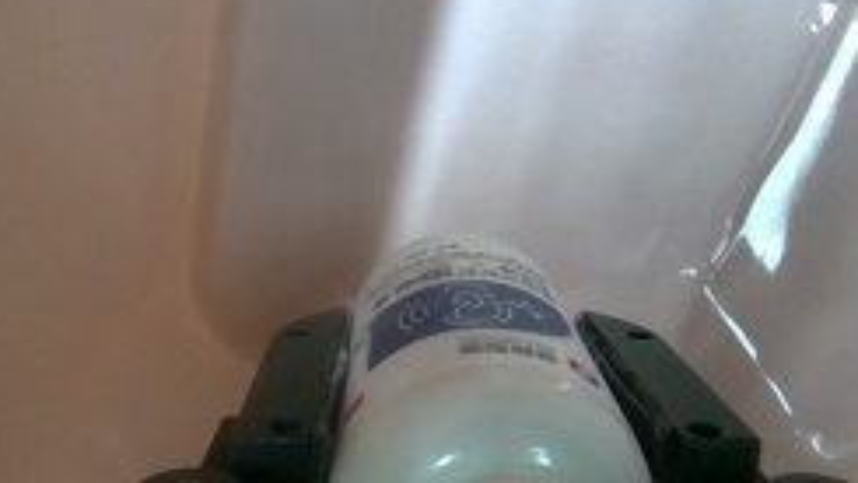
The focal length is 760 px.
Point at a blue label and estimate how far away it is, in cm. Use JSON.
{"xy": [453, 306], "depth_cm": 8.5}
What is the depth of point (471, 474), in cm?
7.0
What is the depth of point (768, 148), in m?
0.127
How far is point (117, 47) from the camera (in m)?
0.127
